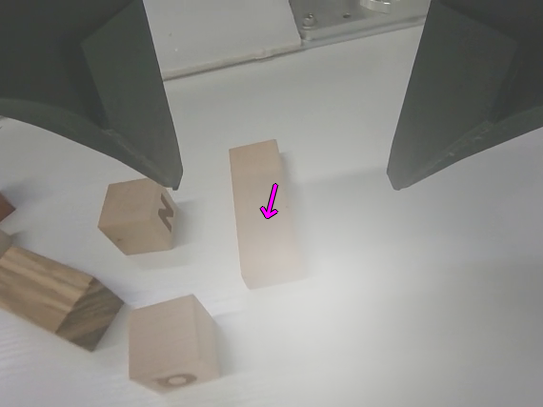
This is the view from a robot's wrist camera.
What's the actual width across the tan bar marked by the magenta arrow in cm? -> 3.0 cm
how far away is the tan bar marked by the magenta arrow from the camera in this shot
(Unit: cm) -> 19.6 cm
